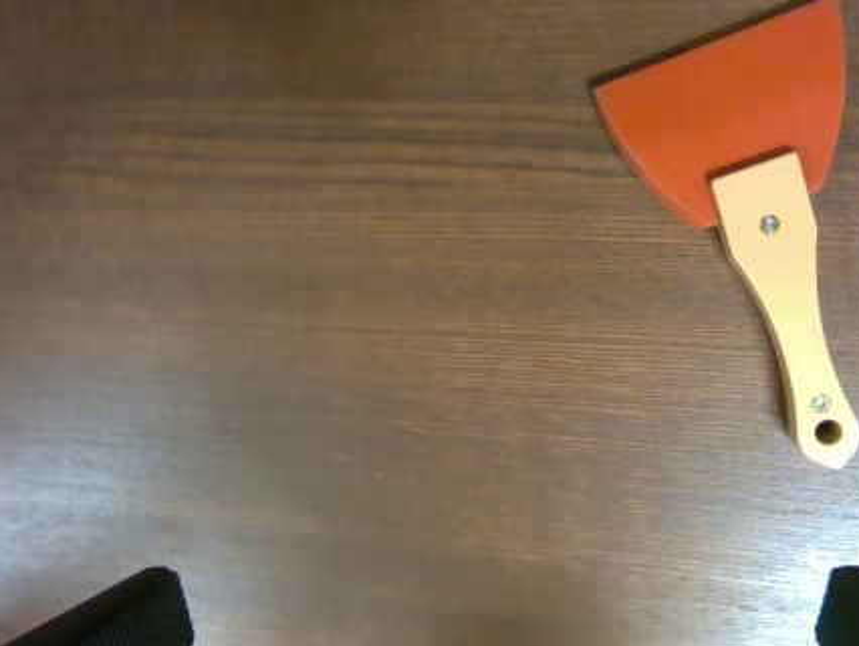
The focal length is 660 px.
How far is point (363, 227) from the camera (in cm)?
30.6
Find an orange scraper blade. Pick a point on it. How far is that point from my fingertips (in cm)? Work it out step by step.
Where the fingertips would meet: at (492, 602), depth ≈ 9.5 cm
Orange scraper blade: at (739, 99), depth ≈ 26.2 cm
Forward = object depth − fingertip depth = 26.2 − 9.5 = 16.7 cm
Right of the fingertips ≈ 9.9 cm
Down from the fingertips ≈ -14.0 cm
Straight-line distance = √(forward² + right² + down²) = √(16.7² + 9.9² + (-14.0)²) = 23.9 cm
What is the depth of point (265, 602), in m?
0.348
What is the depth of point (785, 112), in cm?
25.9
